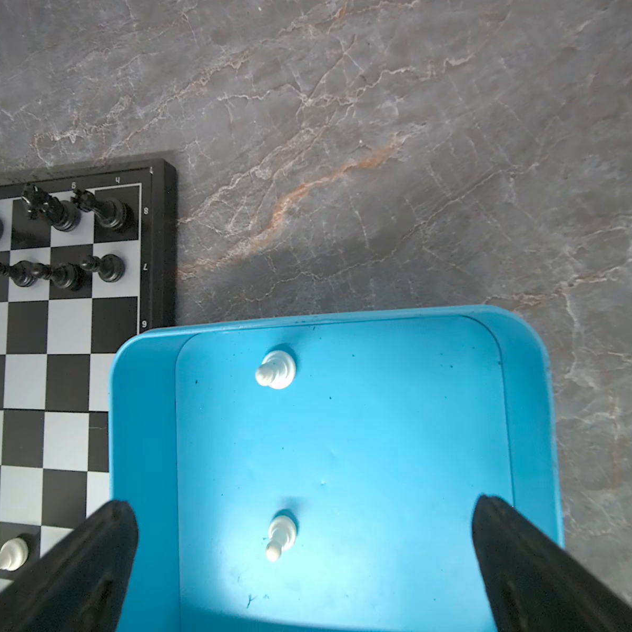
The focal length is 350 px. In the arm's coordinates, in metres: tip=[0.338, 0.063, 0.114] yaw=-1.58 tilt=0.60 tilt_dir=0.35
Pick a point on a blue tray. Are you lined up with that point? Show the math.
Blue tray: at (530, 416)
Going straight down, the gripper lands at: (342, 430)
Error right in the image ≈ 0.082 m
Error up in the image ≈ 0.016 m
Image right, in the arm's axes = (cos(yaw), sin(yaw)) = (cos(-1.58), sin(-1.58)) = (-0.009, -1.000)
Image up, in the arm's axes = (-sin(yaw), cos(yaw)) = (1.000, -0.009)
Move = error right * image right + error up * image up = 0.082 * (-0.009, -1.000) + 0.016 * (1.000, -0.009) = (0.015, -0.082) m
New position = tip + move = (0.338, 0.063) + (0.015, -0.082) = (0.353, -0.019) m
Length of the move = sqrt(0.015^2 + (-0.082)^2) = 0.083 m
Lined up (within 0.02 m)? 0.083 >= 0.02, so no
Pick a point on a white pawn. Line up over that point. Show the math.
White pawn: at (281, 536)
Going straight down, the gripper lands at: (342, 430)
Error right in the image ≈ -0.032 m
Error up in the image ≈ -0.049 m
Image right, in the arm's axes = (cos(yaw), sin(yaw)) = (cos(-1.58), sin(-1.58)) = (-0.009, -1.000)
Image up, in the arm's axes = (-sin(yaw), cos(yaw)) = (1.000, -0.009)
Move = error right * image right + error up * image up = -0.032 * (-0.009, -1.000) + (-0.049) * (1.000, -0.009) = (-0.049, 0.032) m
New position = tip + move = (0.338, 0.063) + (-0.049, 0.032) = (0.289, 0.095) m
Length of the move = sqrt((-0.049)^2 + 0.032^2) = 0.059 m
Lined up before moving (within 0.02 m)? 0.059 >= 0.02, so no
